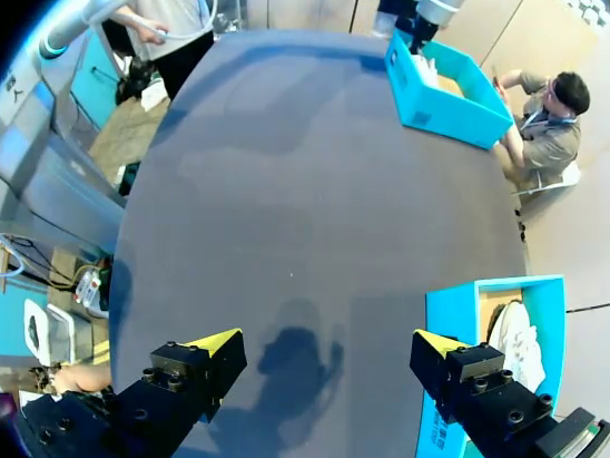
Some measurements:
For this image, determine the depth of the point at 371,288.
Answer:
38.0 centimeters
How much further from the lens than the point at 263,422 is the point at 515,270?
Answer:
9.8 centimeters
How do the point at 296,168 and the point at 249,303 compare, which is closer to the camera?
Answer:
the point at 249,303
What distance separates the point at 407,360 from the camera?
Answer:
33.4 centimeters
